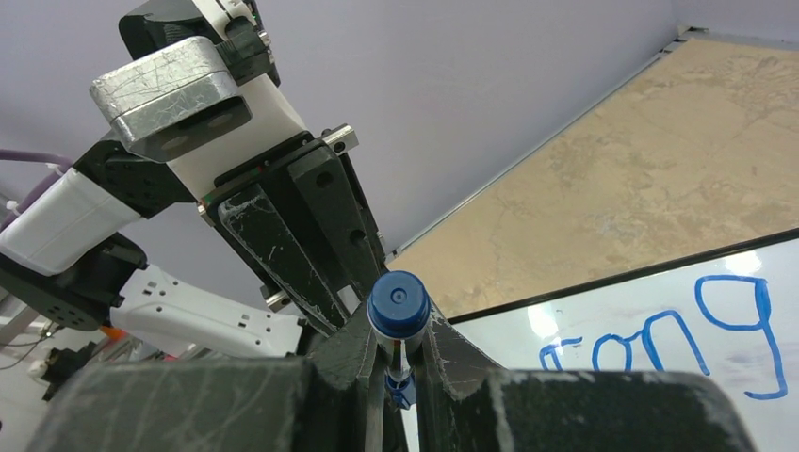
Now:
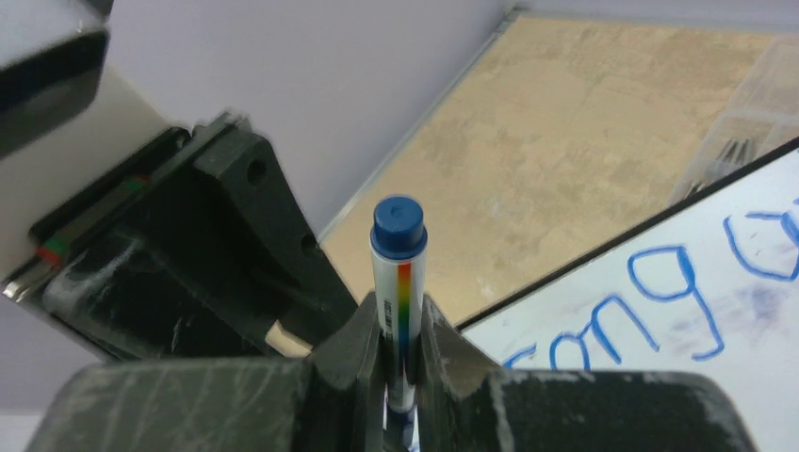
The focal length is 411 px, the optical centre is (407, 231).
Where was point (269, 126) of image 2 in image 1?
[413, 114]
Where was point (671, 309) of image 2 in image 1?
[733, 339]
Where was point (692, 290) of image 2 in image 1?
[763, 326]
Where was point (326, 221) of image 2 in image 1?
[444, 209]
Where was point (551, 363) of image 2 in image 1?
[593, 359]
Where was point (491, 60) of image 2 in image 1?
[645, 80]
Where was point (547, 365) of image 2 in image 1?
[588, 360]
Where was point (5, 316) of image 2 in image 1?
[198, 223]
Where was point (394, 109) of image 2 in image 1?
[532, 116]
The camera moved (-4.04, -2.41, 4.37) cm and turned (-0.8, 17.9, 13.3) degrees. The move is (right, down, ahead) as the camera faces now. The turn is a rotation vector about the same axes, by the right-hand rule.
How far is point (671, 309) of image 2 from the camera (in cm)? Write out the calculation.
Match in image 1: (733, 339)
Lens distortion: small
Corrected for the turn = (733, 339) rotated by (0.8, -17.9, -13.3) degrees = (573, 264)
Shift in x = 573 − 671 = -98 px
Pixels from centre = 573 − 407 = 166 px
Depth = (focal length × move right − pixels from centre × move ahead) / shift = (411 × (-4.04) − 166 × 4.37) / (-98) = (-1660.44 − 725.42) / (-98) = -2385.86 / (-98) = 24.3 cm
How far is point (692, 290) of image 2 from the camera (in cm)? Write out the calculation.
Match in image 1: (763, 326)
Lens distortion: small
Corrected for the turn = (763, 326) rotated by (0.8, -17.9, -13.3) degrees = (590, 248)
Shift in x = 590 − 692 = -102 px
Pixels from centre = 590 − 407 = 183 px
Depth = (focal length × move right − pixels from centre × move ahead) / shift = (411 × (-4.04) − 183 × 4.37) / (-102) = (-1660.44 − 799.71) / (-102) = -2460.15 / (-102) = 24.1 cm
